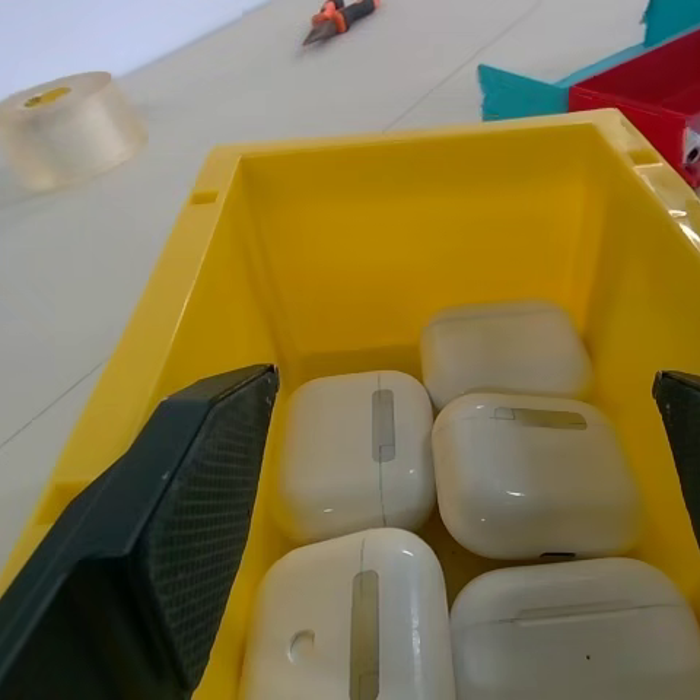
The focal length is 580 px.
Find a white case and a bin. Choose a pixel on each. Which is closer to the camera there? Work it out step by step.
White case: at (601, 627), depth ≈ 12.4 cm
Bin: at (290, 270), depth ≈ 19.5 cm
Compare the depths: 12.4 < 19.5
Closer: white case
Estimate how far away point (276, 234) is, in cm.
18.5
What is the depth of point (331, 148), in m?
0.172
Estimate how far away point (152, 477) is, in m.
0.062
